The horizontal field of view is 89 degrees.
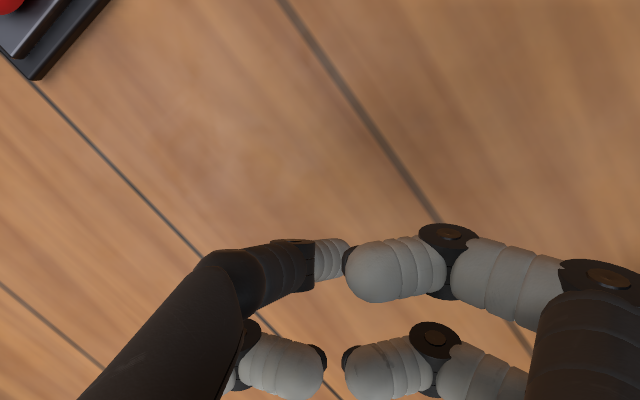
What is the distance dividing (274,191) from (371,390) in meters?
0.118

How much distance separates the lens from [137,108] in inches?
6.89

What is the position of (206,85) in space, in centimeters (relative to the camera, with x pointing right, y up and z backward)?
(-5.9, 5.9, -16.9)

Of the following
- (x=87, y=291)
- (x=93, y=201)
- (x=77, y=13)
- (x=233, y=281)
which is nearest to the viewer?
(x=233, y=281)

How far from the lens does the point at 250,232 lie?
0.646ft

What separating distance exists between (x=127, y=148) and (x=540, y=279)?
0.198 metres

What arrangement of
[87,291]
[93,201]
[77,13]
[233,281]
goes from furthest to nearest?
[87,291] → [93,201] → [77,13] → [233,281]

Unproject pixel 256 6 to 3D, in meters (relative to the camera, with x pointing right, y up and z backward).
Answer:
(-0.030, 0.092, -0.155)

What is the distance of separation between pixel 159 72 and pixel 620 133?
23.6 centimetres

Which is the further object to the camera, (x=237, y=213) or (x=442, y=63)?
(x=237, y=213)

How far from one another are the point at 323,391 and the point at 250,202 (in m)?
0.153

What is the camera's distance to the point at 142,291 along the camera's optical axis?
0.217 m

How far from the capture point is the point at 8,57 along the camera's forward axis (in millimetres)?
162

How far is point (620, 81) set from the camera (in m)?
0.156

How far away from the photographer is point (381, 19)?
0.153 metres

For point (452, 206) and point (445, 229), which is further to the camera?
point (452, 206)

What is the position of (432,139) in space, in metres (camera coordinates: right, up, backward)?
(0.059, 0.032, -0.171)

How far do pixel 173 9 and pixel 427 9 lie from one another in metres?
0.120

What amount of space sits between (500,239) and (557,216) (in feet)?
0.104

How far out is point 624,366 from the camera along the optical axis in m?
0.048

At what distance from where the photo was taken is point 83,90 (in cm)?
17.4

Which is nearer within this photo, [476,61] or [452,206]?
[476,61]

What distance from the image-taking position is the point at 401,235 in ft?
0.628
